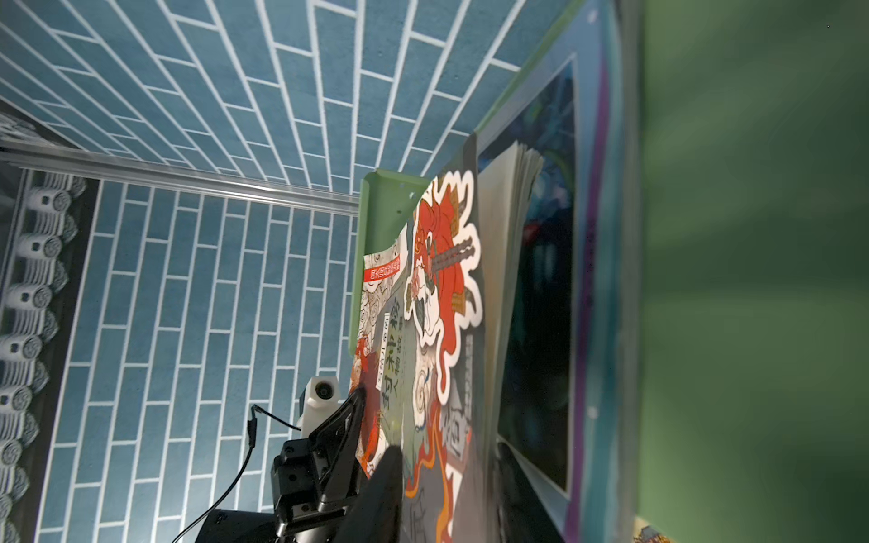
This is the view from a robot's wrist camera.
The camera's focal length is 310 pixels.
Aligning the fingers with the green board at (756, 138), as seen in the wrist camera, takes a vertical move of 8.4cm up.
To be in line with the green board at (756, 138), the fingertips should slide 7.9cm right.
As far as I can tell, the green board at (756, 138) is 7.5cm from the camera.
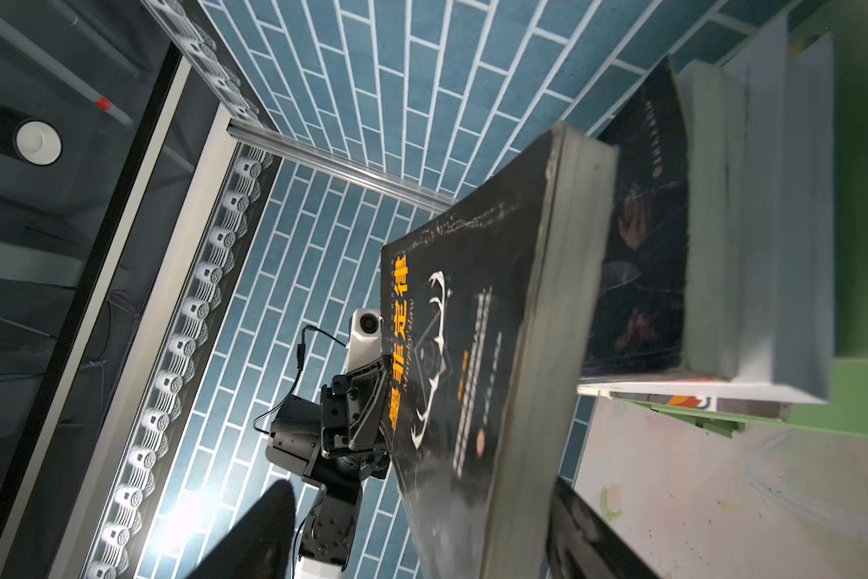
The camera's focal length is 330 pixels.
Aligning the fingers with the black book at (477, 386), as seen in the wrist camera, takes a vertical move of 2.6cm up.
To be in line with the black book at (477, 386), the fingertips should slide 2.0cm right.
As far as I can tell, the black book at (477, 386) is 9.4cm from the camera.
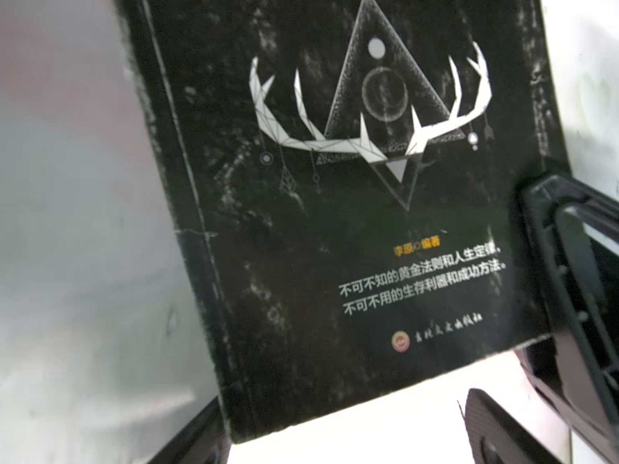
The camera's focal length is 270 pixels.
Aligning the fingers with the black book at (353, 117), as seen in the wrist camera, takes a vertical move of 8.4cm up.
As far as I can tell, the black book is 8.9cm from the camera.
